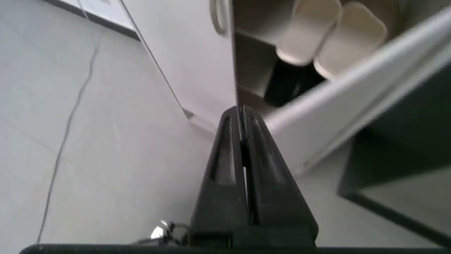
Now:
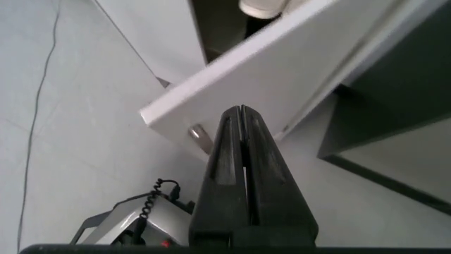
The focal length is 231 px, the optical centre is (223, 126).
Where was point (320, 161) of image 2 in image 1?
[341, 199]
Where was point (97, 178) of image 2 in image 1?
[116, 204]
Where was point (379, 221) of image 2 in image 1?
out of view
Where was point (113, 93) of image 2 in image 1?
[139, 122]
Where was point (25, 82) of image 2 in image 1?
[59, 108]
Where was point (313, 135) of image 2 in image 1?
[333, 172]
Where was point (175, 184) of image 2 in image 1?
hidden
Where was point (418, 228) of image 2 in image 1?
out of view
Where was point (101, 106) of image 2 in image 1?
[127, 134]
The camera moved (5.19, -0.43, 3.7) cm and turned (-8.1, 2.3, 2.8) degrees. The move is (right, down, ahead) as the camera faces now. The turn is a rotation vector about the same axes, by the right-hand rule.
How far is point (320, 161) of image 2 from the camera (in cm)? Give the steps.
Same point in image 1: (341, 199)
Lens distortion: small
With the camera's turn undone = (341, 199) rotated by (8.1, -2.3, -2.8) degrees = (329, 158)
Shift in x = 329 - 320 = 9 px, too small to triangulate
Depth by eye ≈ 98.0 cm
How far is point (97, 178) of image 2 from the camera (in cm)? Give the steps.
Same point in image 1: (116, 204)
Lens distortion: small
With the camera's turn undone = (116, 204) rotated by (8.1, -2.3, -2.8) degrees = (112, 175)
Shift in x = 112 - 97 = 15 px
Pixels from centre = 112 - 223 = -111 px
Depth = (focal length · move right - pixels from centre · move ahead) / shift = (231 · 5.19 - (-111) · 3.7) / 15 = (1198.89 - (-410.7)) / 15 = 1609.59 / 15 = 107.3 cm
